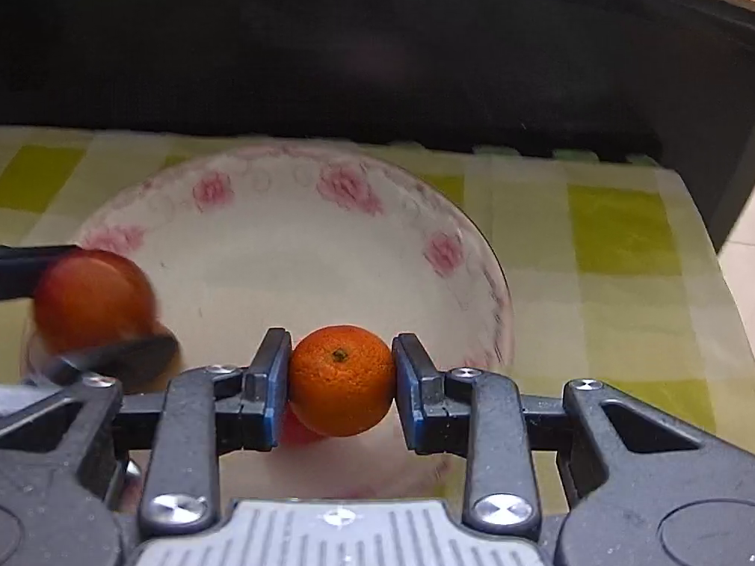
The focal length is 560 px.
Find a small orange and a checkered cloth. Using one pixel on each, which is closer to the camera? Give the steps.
Small orange: pixel (343, 380), depth ≈ 12.6 cm
Checkered cloth: pixel (616, 234), depth ≈ 25.2 cm
Depths: 12.6 < 25.2
Answer: small orange
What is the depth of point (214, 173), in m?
0.259
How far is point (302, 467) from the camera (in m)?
0.173
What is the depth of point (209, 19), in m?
0.274
